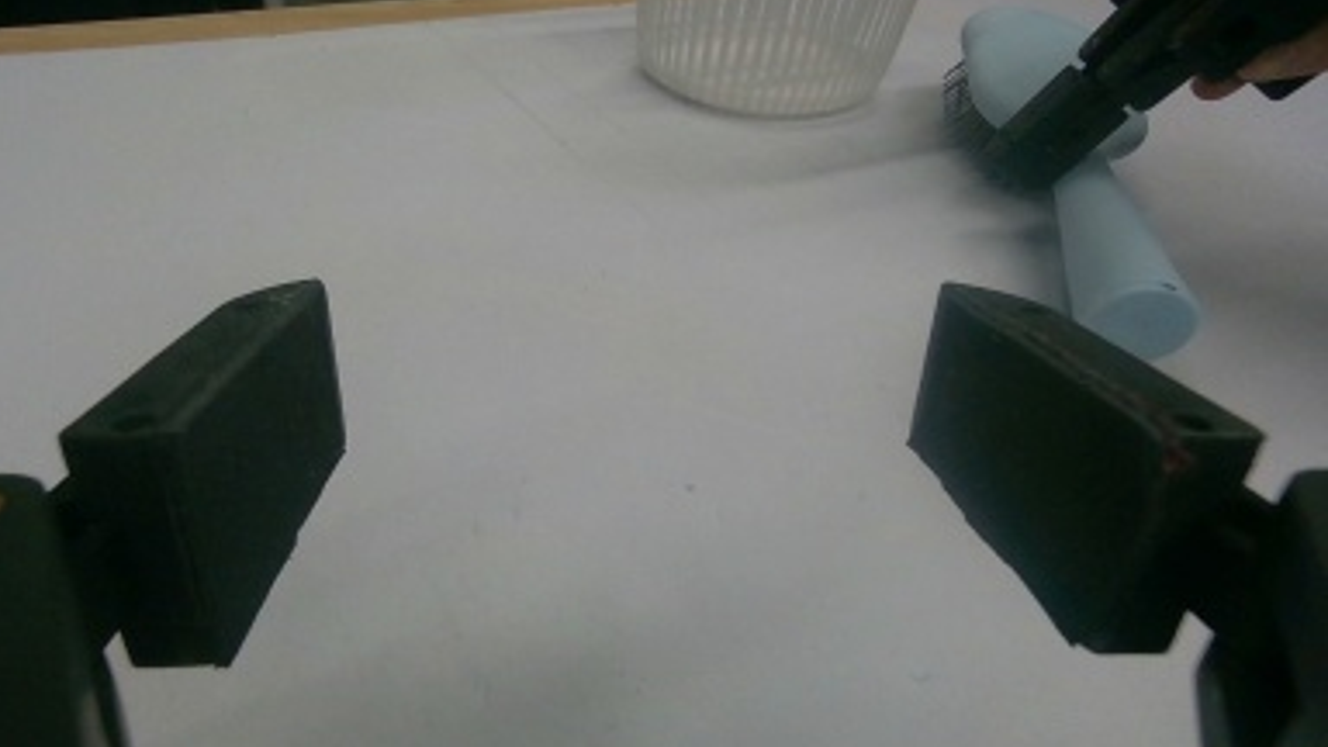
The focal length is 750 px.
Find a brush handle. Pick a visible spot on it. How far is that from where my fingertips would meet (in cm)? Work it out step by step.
Where the fingertips would meet: at (628, 341), depth ≈ 10.8 cm
Brush handle: at (1132, 302), depth ≈ 20.8 cm
Forward = object depth - fingertip depth = 20.8 - 10.8 = 10.0 cm
Right of the fingertips ≈ 14.5 cm
Down from the fingertips ≈ -1.5 cm
Straight-line distance = √(forward² + right² + down²) = √(10.0² + 14.5² + (-1.5)²) = 17.7 cm
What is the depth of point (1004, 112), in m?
0.305
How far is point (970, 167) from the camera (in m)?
0.330
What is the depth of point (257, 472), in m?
0.084
